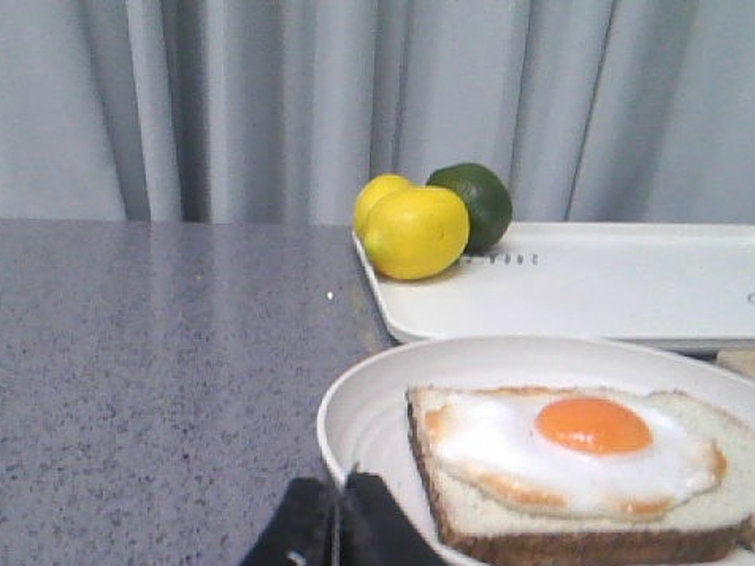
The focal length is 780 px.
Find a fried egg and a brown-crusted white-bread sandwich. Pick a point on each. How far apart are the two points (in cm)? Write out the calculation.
Fried egg: pixel (551, 452), depth: about 28.0 cm
Brown-crusted white-bread sandwich: pixel (506, 519), depth: about 25.6 cm
Difference across the image: about 2.8 cm
Depth difference = 28.0 - 25.6 = 2.4 cm
Distance = sqrt(difference across the image^2 + depth difference^2) = sqrt(2.8^2 + 2.4^2) = 3.7 cm
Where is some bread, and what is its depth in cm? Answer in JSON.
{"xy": [752, 508], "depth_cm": 26.6}
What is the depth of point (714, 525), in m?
0.256
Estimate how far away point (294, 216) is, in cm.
73.7
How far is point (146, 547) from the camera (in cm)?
26.5
